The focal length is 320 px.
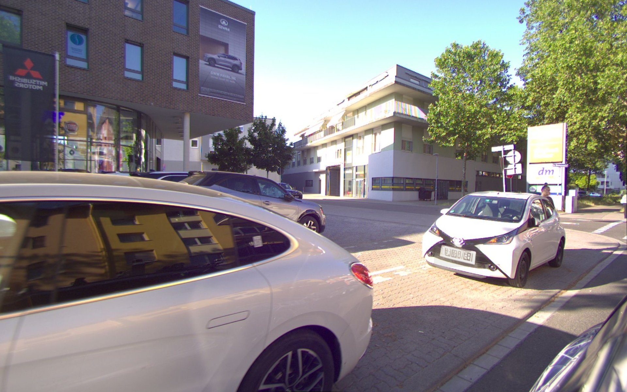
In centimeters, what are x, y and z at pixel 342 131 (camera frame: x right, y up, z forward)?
(421, 743, 4092)

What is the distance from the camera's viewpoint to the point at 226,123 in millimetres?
23938

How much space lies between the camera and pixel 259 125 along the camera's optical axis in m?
27.4

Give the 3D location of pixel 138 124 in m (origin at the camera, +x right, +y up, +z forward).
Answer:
(-10.43, 3.97, 19.85)

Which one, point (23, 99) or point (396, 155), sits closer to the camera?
point (23, 99)

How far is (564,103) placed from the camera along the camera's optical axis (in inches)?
1052

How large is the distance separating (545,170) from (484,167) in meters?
24.1

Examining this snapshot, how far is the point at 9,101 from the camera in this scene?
11.5 m

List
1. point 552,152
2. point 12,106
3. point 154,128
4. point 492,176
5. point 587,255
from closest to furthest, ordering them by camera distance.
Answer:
1. point 587,255
2. point 12,106
3. point 552,152
4. point 154,128
5. point 492,176

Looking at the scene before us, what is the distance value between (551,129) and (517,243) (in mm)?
23783

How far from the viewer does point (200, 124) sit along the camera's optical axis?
951 inches

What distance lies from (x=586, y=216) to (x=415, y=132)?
62.9ft

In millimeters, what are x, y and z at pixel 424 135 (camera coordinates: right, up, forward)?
(10931, 5197, 30704)

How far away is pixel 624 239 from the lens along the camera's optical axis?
10.4 metres

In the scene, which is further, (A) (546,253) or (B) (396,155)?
(B) (396,155)

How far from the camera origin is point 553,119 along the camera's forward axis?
2805 cm

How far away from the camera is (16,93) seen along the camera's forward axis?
1161cm

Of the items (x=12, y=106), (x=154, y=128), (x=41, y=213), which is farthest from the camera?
(x=154, y=128)

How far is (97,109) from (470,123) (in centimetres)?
2924

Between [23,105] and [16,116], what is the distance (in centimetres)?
47

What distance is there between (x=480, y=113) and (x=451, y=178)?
12.3 metres

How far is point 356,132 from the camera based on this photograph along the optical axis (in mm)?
41003

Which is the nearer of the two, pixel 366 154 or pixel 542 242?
pixel 542 242
